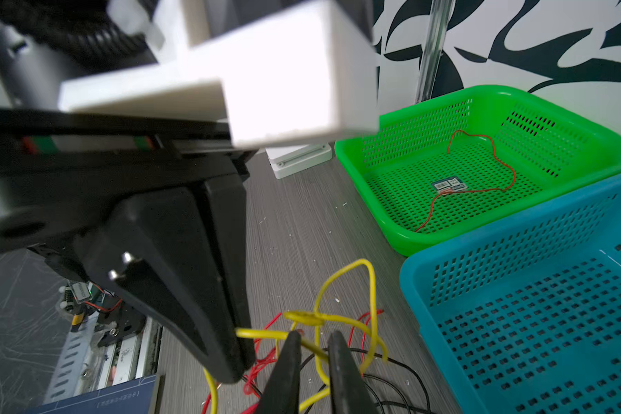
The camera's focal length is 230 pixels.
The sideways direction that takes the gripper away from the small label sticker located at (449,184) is left.
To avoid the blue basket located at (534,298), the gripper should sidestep left.
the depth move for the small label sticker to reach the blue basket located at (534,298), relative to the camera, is closer
